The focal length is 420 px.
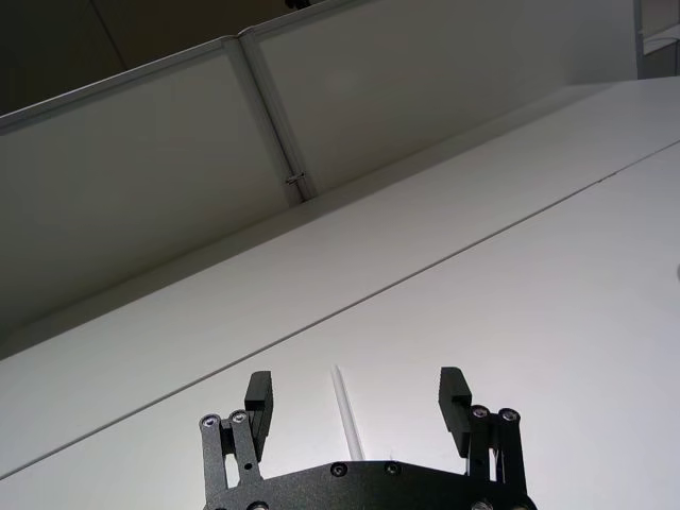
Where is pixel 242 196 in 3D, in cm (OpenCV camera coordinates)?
(-17.1, -10.9, 74.4)

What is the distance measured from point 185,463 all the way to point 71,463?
126mm

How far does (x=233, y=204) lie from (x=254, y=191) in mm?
44

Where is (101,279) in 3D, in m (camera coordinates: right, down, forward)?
(-0.405, 0.038, 0.708)

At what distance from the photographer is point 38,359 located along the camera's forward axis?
1.789 feet

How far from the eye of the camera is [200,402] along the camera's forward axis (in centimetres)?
34.8

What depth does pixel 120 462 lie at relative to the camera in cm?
32.6

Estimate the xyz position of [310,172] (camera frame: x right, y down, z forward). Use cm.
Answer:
(-5.1, -15.4, 76.1)

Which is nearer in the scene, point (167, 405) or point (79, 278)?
point (167, 405)

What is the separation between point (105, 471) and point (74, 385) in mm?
172

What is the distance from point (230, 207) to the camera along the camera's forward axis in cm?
74.5

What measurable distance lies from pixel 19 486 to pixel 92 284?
1.354 ft

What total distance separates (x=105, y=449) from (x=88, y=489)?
0.110ft

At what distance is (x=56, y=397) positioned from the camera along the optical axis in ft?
1.47

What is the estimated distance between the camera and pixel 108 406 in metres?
0.40

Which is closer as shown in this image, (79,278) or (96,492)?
(96,492)

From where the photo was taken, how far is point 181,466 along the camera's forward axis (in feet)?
0.98

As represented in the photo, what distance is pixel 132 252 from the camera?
0.71m

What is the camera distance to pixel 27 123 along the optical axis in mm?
586

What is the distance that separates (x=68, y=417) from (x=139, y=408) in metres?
0.10
